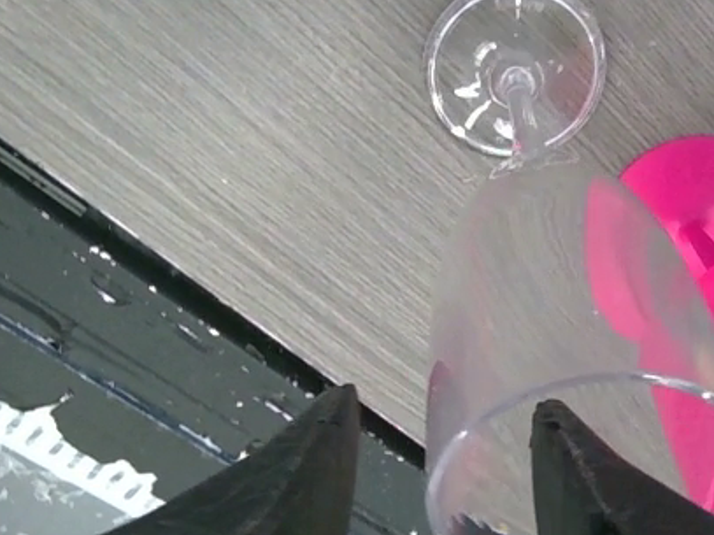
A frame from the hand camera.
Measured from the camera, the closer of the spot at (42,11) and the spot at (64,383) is the spot at (42,11).
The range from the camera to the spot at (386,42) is 291 mm.
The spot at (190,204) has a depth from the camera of 330 mm.
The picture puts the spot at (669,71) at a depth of 284 mm.
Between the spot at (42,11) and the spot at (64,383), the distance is 167 mm.
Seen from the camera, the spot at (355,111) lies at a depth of 304 mm.
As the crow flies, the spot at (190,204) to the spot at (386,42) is 106 mm.
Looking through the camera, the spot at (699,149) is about 294 mm away.
